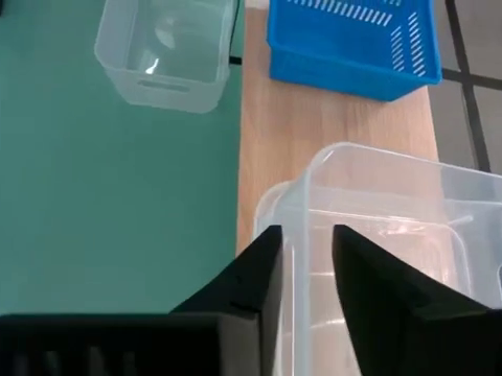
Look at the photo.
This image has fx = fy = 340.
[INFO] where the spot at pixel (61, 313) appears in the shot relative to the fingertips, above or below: below
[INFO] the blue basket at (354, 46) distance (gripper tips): 304 millimetres
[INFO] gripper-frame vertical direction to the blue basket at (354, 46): up
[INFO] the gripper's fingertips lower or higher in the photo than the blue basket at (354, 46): lower
